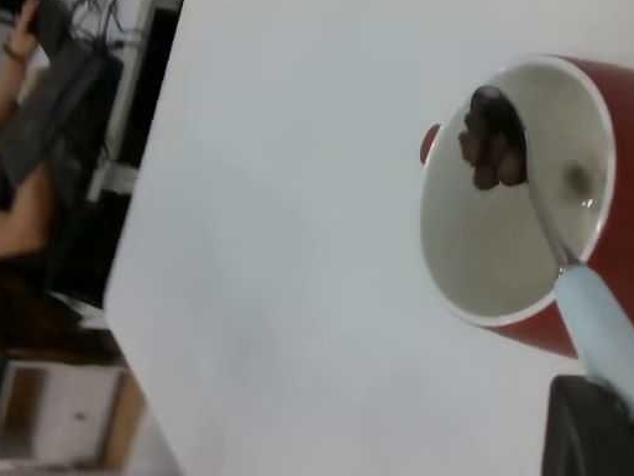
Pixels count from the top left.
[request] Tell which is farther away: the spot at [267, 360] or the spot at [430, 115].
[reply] the spot at [267, 360]
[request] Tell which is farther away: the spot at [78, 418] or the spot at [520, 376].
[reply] the spot at [78, 418]
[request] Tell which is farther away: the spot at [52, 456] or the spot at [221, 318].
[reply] the spot at [52, 456]
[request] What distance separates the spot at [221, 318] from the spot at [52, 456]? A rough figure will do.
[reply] approx. 204 cm
